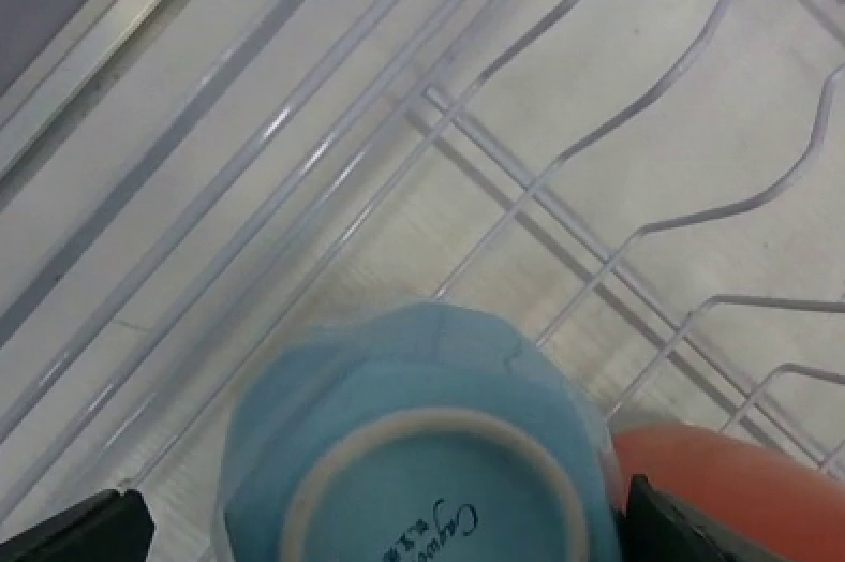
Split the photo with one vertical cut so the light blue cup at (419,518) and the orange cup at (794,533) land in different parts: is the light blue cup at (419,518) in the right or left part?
Left
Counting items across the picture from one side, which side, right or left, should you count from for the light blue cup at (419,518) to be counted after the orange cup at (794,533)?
Right
